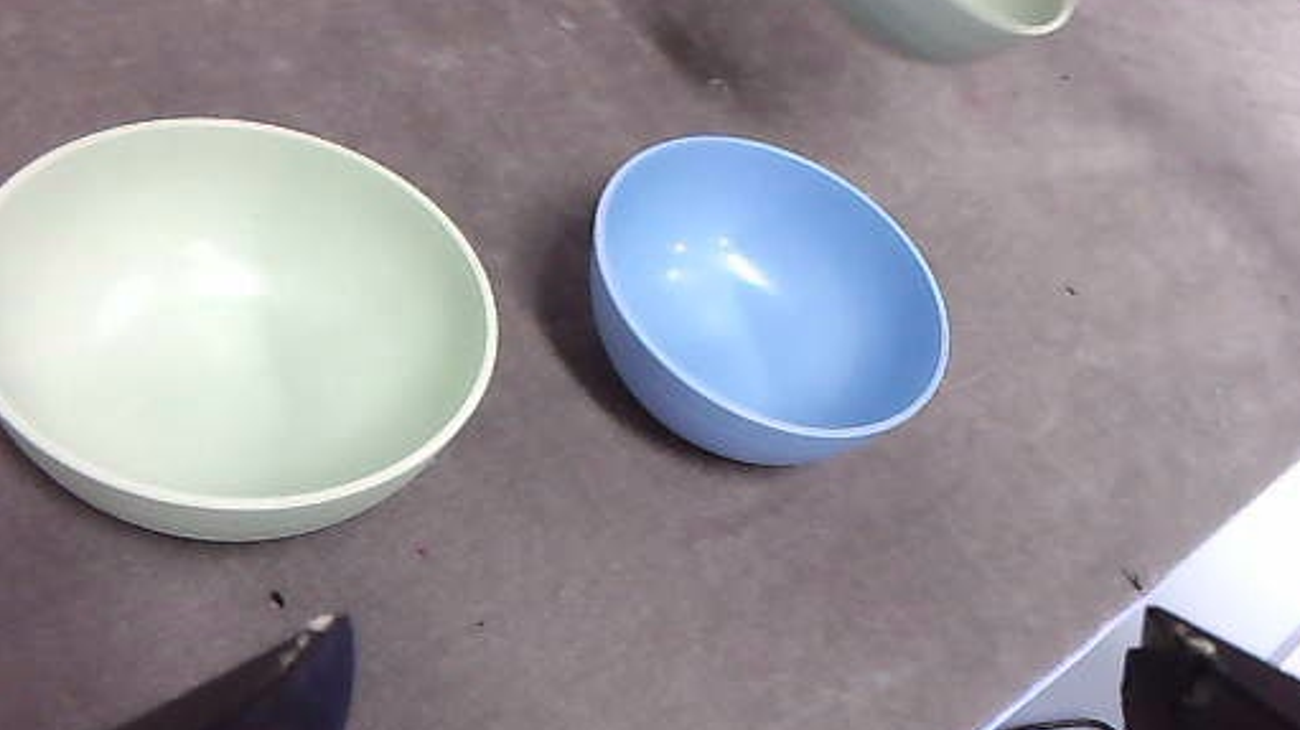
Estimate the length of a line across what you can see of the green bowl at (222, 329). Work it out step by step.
Actual size ≈ 13.8 cm
Edge pixels: (51, 151), (392, 493)
Size in the image = √((392 − 51)² + (493 − 151)²) = 483 px
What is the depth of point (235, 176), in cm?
36.4
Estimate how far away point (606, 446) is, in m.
0.411
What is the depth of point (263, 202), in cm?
37.1
